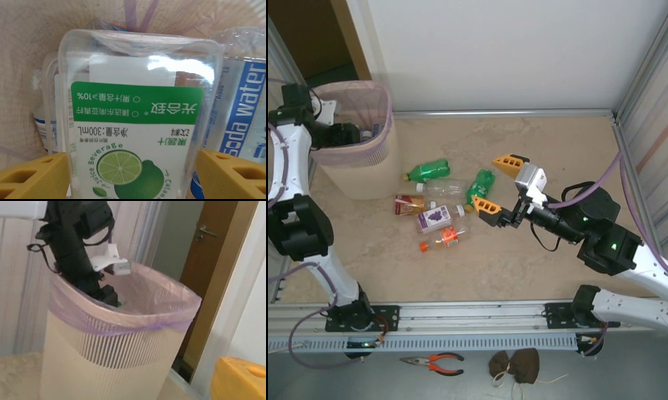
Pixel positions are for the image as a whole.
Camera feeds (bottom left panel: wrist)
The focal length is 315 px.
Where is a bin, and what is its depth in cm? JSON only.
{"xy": [105, 364], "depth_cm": 50.3}
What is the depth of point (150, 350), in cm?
51.9
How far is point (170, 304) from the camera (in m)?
0.632
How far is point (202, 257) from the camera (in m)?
2.129
